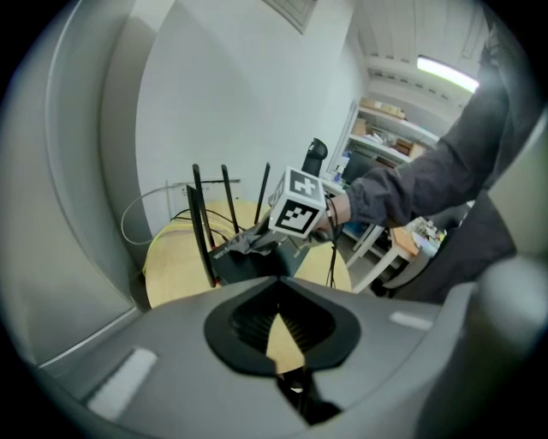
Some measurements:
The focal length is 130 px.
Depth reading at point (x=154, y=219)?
approximately 38.4 cm
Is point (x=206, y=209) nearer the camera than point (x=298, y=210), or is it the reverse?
point (x=298, y=210)
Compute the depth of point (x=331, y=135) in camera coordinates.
approximately 136.6 cm
